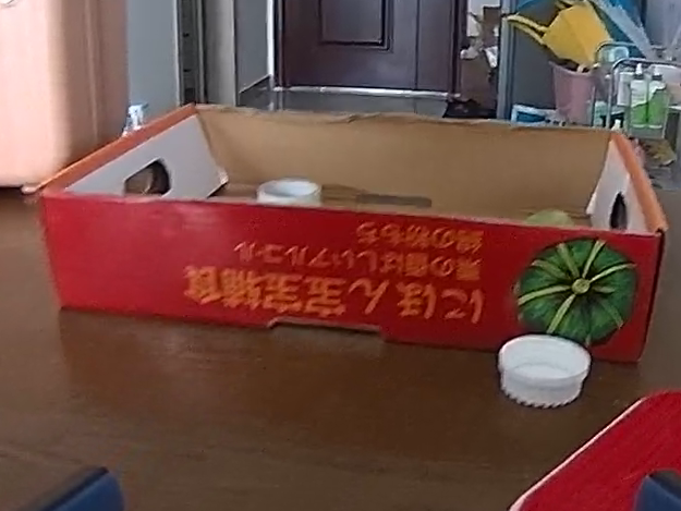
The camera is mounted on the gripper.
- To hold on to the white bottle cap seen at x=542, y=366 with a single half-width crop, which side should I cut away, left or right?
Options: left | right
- left
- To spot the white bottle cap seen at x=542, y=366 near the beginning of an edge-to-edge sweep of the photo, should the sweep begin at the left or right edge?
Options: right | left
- right
